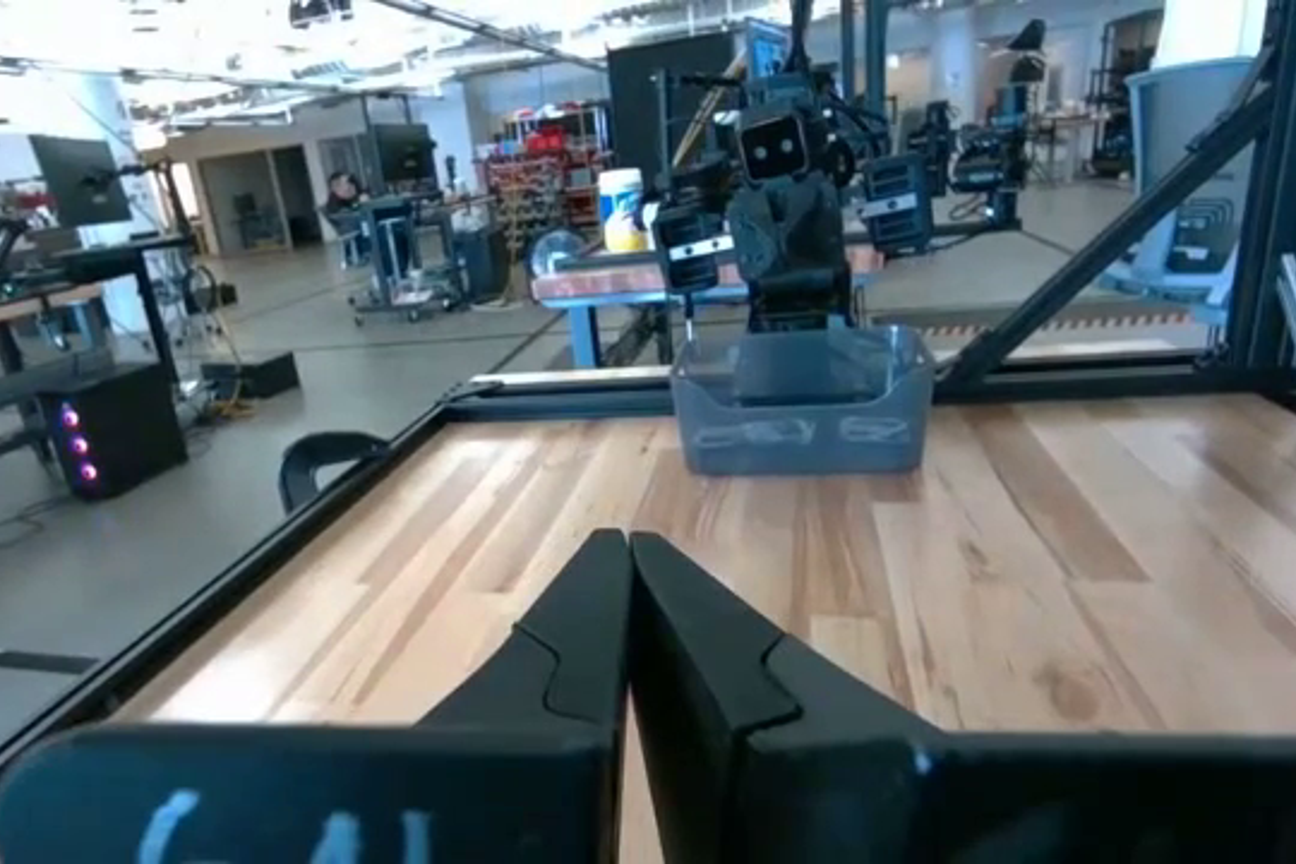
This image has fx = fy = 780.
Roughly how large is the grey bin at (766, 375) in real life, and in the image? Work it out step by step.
Real size: about 18.6 cm
Opposite edges: (675, 407), (930, 398)
Apparent size = sqrt((930 - 675)^2 + (407 - 398)^2) = 255 px
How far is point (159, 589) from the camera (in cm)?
259.0
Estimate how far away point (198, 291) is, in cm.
478.1
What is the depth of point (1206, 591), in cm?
39.5
